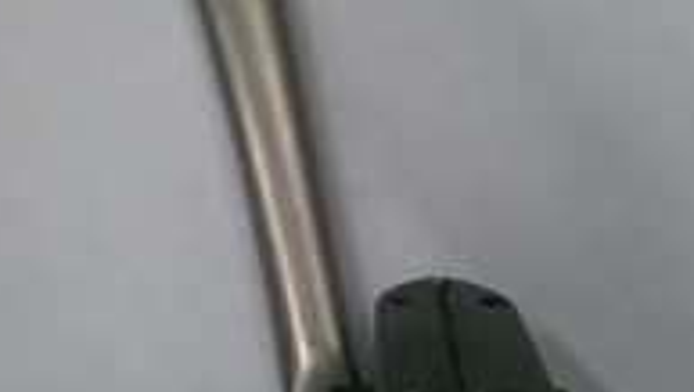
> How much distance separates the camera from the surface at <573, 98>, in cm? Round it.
12 centimetres
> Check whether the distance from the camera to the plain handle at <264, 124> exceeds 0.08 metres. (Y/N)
Y
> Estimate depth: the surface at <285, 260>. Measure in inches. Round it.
4 inches
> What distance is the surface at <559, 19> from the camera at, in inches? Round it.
5 inches
